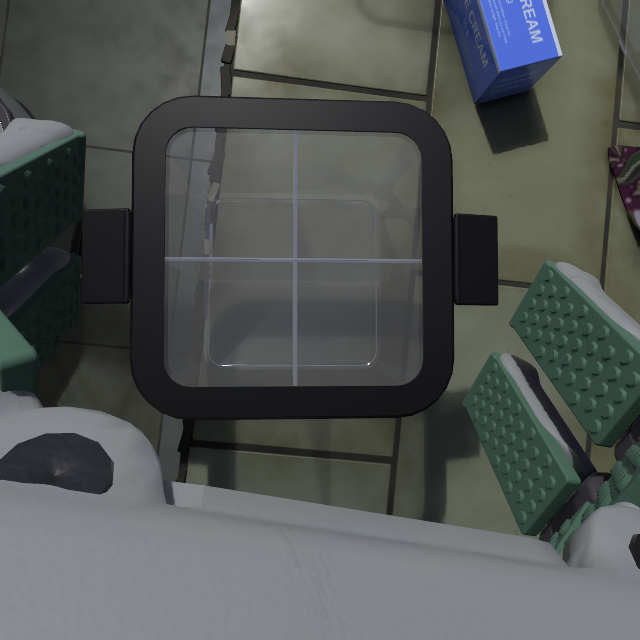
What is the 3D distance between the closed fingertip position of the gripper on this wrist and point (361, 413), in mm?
103

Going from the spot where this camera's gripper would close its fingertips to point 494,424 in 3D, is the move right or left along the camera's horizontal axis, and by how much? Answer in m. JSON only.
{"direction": "right", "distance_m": 0.050}

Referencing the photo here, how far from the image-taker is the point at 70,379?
98.7 centimetres

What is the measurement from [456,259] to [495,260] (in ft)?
0.066

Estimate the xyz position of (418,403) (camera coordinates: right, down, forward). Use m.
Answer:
(0.044, 0.037, 0.218)

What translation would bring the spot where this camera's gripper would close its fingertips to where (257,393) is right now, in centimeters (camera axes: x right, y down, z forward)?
(-2.4, 4.0, 8.5)

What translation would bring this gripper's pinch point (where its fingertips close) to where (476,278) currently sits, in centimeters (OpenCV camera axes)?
(7.5, -1.1, 9.6)

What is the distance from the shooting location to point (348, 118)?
0.220 m

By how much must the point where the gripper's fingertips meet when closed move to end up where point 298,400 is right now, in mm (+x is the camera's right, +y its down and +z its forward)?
(-6, 43, 86)

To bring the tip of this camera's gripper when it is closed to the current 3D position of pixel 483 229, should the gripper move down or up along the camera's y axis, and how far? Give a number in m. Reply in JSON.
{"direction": "up", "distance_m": 0.034}

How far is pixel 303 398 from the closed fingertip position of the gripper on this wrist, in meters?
0.096

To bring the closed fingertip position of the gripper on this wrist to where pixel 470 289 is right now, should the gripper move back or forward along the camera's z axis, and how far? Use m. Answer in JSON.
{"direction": "forward", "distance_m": 0.095}

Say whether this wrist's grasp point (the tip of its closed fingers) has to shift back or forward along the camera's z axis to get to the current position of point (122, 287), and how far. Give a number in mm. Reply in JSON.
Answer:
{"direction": "forward", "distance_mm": 84}

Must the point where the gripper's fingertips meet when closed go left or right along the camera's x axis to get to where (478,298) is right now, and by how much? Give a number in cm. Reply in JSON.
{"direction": "right", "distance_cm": 7.6}

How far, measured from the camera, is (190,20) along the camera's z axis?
1025 mm

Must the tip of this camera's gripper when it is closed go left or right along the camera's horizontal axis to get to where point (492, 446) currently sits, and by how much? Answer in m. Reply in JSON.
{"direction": "right", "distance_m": 0.049}

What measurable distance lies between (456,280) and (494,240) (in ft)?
0.090

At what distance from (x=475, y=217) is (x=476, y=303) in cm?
3.9

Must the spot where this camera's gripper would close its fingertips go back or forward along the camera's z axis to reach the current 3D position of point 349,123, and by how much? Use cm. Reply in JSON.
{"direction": "forward", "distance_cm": 9.1}

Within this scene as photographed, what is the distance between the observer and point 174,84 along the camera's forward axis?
101.8cm
